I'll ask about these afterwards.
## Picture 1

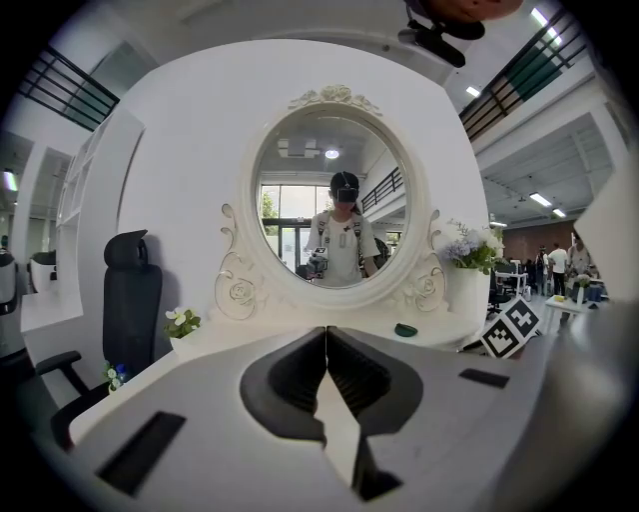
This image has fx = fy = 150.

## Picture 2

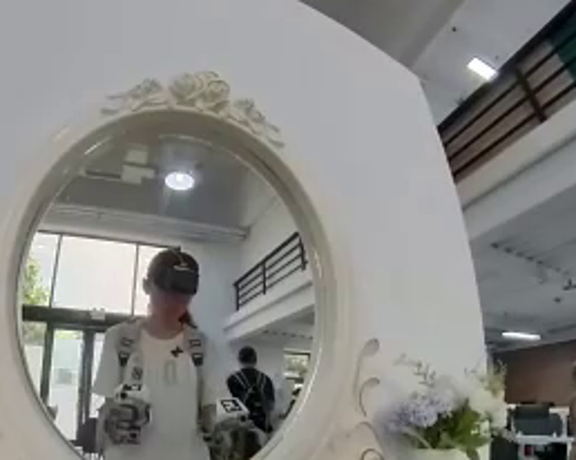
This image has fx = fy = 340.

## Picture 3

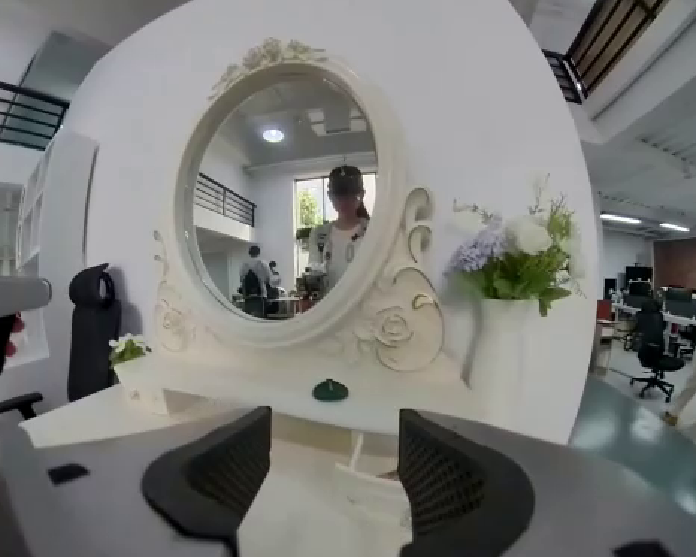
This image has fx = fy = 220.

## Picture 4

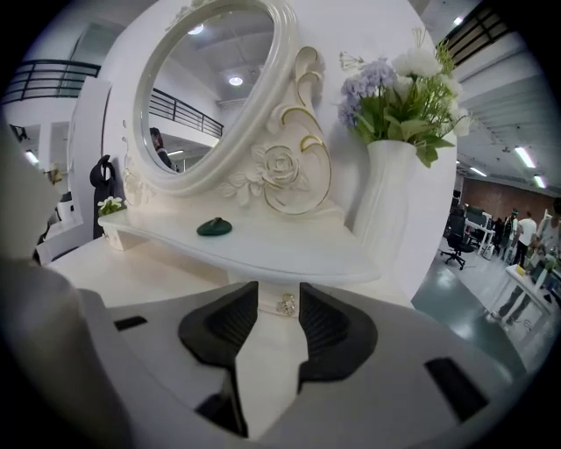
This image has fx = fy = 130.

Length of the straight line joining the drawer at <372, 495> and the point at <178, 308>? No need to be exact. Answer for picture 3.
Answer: 0.54 meters
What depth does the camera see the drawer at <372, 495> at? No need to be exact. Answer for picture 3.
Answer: 0.17 meters
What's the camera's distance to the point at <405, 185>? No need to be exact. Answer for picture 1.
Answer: 0.41 meters
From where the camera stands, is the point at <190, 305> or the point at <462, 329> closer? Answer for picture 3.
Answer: the point at <462, 329>
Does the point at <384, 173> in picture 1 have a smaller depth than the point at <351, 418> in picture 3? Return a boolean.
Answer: false
